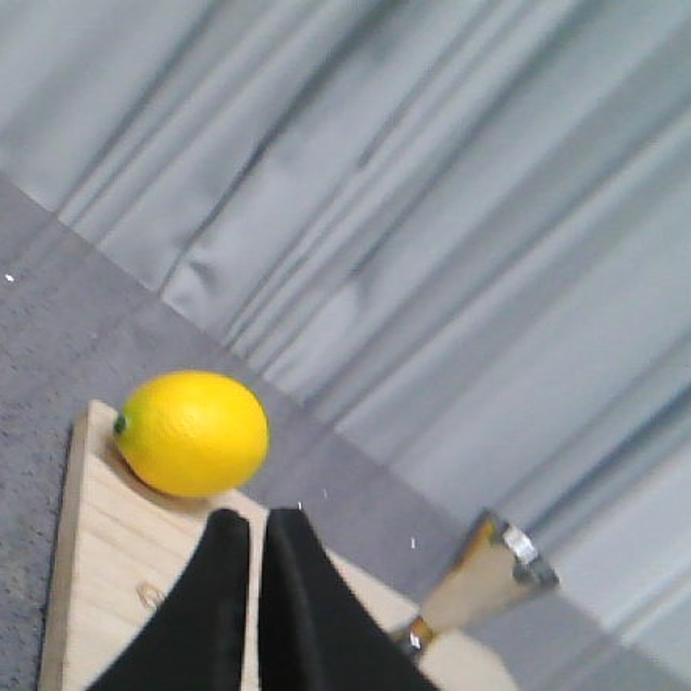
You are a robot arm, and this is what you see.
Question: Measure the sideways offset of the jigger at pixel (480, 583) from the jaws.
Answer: right by 10.2 cm

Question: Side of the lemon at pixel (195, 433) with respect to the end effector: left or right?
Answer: left

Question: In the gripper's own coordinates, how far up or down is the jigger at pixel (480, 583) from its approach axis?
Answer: down by 15.1 cm

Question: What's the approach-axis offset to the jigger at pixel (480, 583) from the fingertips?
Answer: 19.0 cm

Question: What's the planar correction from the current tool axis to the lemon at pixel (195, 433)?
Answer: left by 2.8 cm, then down by 10.0 cm

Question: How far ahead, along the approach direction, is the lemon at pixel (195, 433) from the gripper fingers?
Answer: 23.9 cm

